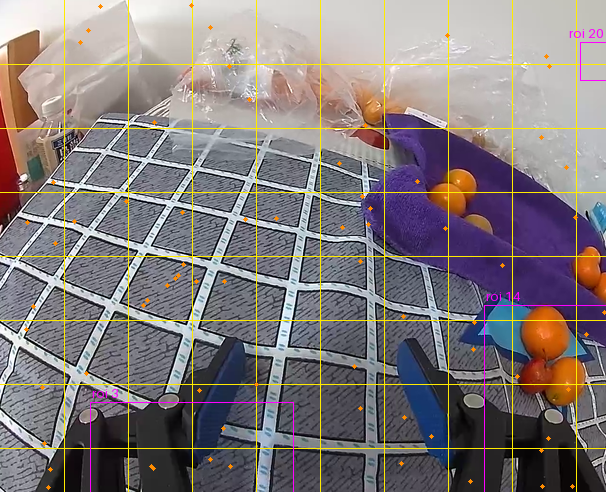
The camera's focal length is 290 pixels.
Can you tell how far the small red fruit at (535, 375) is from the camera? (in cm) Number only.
11.8

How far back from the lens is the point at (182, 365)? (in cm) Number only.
10.8

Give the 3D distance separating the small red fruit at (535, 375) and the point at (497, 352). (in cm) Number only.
3.0

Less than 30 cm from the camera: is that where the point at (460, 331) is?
Yes.

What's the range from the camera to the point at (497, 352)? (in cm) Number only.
14.0

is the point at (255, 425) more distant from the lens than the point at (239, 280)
No.

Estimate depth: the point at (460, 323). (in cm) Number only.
15.2

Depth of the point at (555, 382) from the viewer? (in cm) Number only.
11.3

